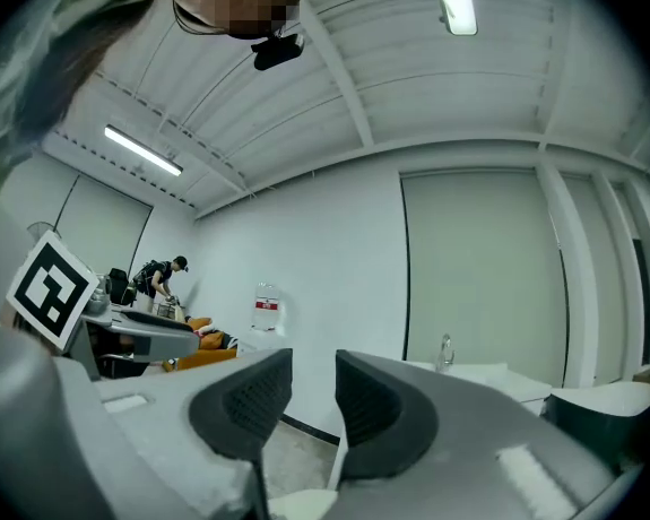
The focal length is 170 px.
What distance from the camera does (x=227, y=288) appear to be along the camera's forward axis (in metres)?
2.005

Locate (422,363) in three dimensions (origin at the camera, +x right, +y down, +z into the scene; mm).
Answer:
(701, 725, 1020)

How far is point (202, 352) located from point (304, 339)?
0.970 m

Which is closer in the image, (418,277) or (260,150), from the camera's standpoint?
(418,277)

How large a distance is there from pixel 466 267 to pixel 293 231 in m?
1.579

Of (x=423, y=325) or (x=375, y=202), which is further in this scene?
(x=375, y=202)

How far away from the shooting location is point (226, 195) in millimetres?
2411

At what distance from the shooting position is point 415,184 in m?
1.428

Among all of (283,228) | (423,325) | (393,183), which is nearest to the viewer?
(423,325)

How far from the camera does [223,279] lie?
2101mm

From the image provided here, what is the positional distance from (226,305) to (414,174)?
255.7 centimetres

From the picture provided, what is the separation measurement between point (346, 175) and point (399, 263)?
1.043 metres

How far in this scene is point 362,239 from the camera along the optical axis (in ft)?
4.653

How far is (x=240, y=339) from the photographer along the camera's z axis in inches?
52.67

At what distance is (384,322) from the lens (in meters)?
1.163

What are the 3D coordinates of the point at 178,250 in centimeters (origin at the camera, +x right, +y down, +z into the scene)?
(-268.0, -20.0, 251.7)

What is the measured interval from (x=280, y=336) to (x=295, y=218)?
1.196 m

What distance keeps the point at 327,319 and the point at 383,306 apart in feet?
1.512

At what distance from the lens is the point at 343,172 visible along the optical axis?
5.564 feet

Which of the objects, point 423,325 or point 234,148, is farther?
point 234,148

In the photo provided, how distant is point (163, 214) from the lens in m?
2.255

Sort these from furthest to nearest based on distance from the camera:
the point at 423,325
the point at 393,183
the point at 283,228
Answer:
the point at 283,228, the point at 393,183, the point at 423,325

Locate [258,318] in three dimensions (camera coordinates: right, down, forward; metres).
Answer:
(-0.581, 0.511, 1.383)
